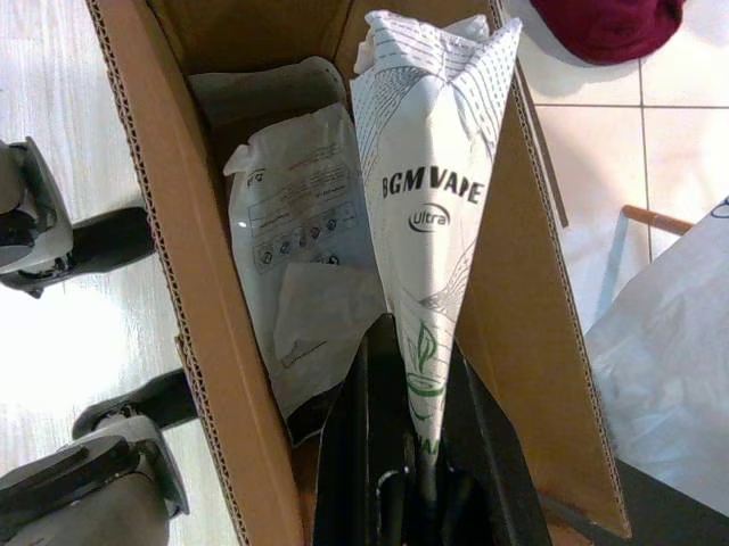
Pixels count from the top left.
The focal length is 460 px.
Query: How far would I have to move to get from point (100,491) to point (493,74) in a straight line? Report lengths in millimetres.
Result: 320 millimeters
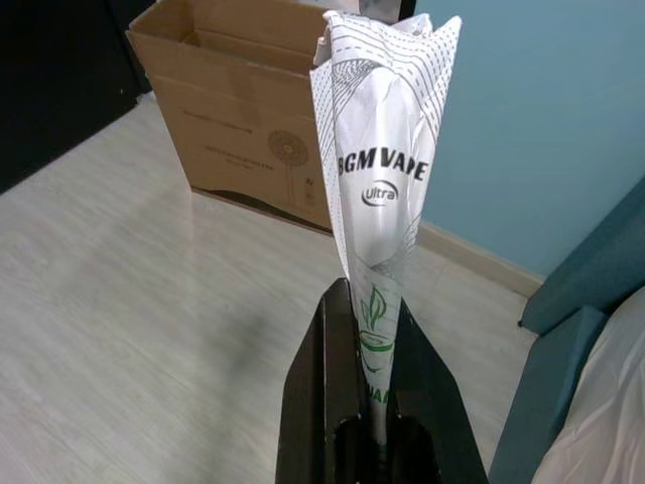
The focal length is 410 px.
Query: How far would I have to move to get from point (367,275) to point (223,172) in a straight line? Report lengths in millimetres.
Result: 881 millimeters
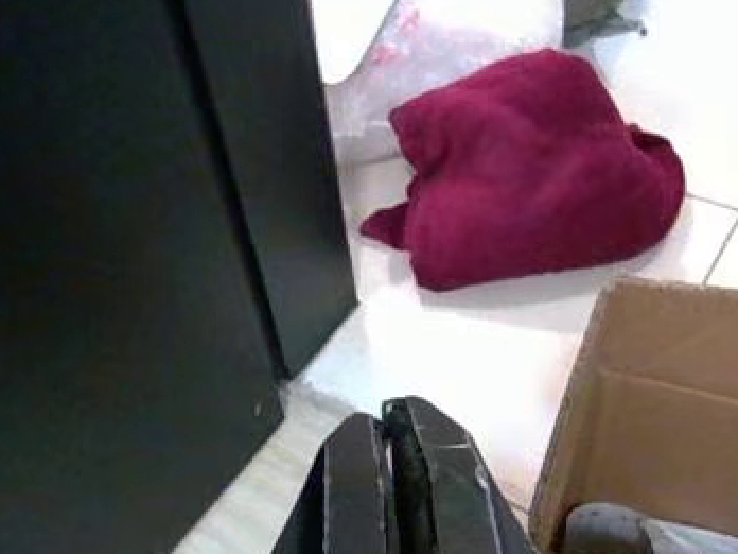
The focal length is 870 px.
Query: How far would I have to move to get from point (389,43) to point (312,298) in a straight line? Report lengths in millimetres.
Result: 331 millimeters
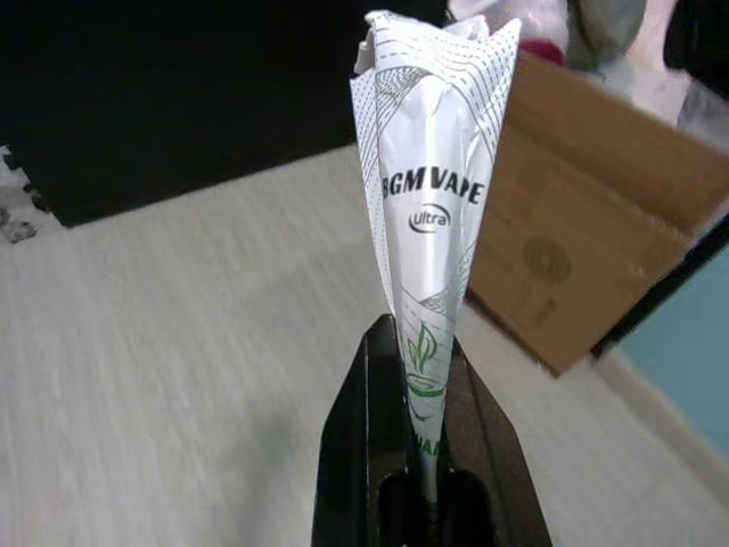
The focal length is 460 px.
Query: How far would I have to move to get from point (311,256) to point (257,354) in a straight line? Report lengths in millimetres.
Result: 245 millimeters
